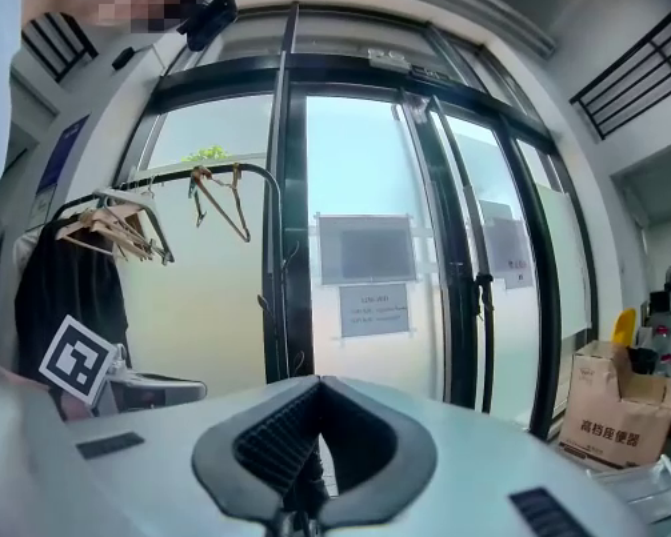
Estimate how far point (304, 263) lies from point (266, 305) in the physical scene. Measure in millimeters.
Around 348 mm.
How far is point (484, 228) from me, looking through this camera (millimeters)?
The camera is 867 mm from point (484, 228).
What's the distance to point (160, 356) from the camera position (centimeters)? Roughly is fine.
The camera is 66 cm from point (160, 356).
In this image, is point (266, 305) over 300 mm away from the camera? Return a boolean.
True
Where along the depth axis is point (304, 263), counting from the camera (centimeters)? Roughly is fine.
Point (304, 263) sits about 80 cm away.
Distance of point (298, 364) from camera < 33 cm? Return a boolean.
False
